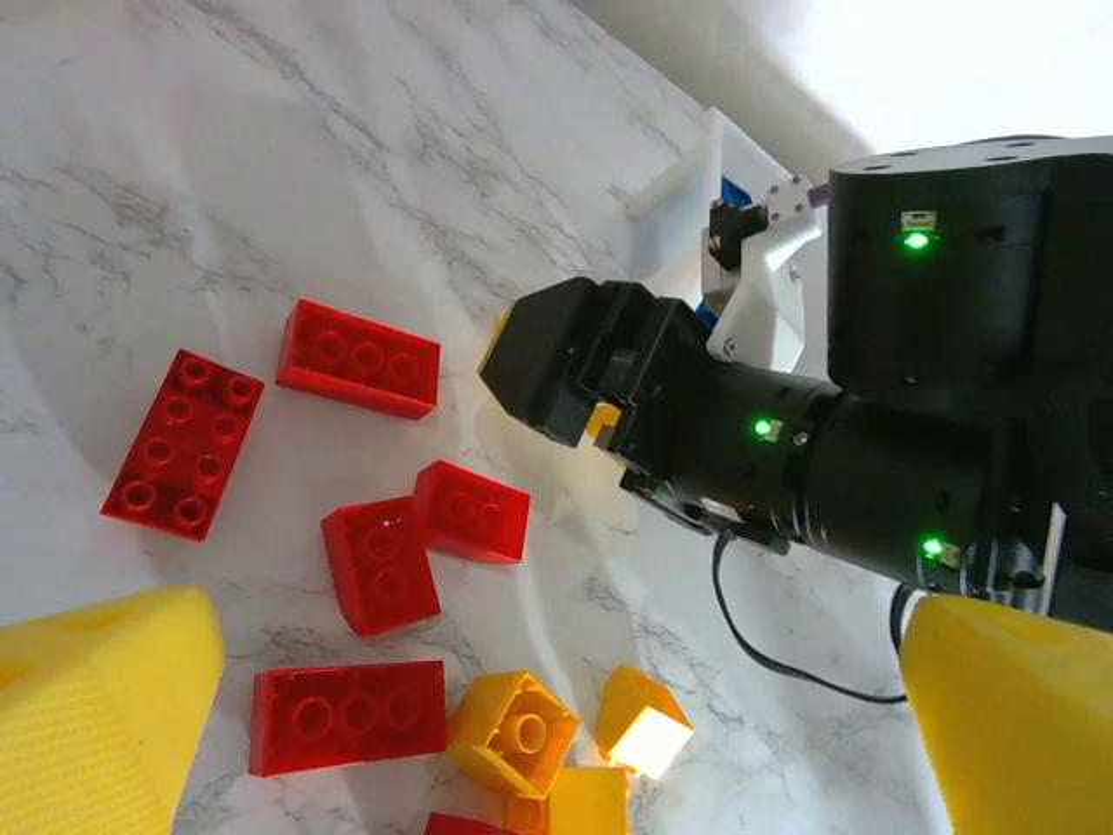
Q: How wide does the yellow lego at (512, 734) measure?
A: 4.4 cm
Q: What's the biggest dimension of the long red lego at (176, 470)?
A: 6.1 cm
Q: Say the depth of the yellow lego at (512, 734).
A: 24.3 cm
